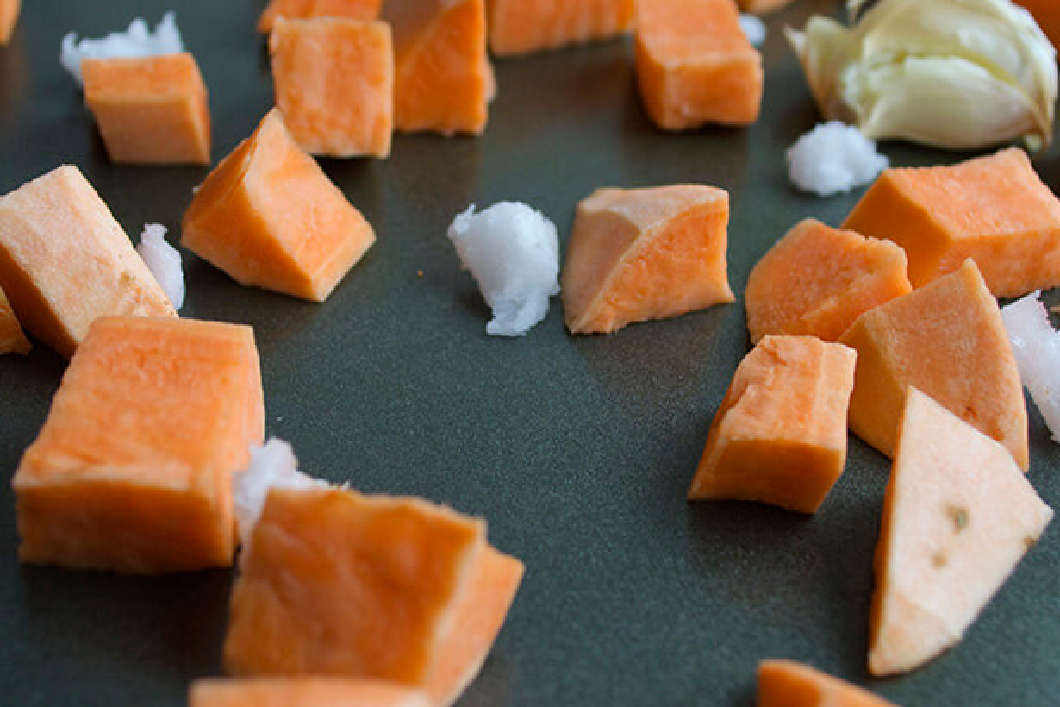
How far back from the lens is the cube of raw sweet potato seen at [367, 590]?
Options: 6 inches | 9 inches
=> 9 inches
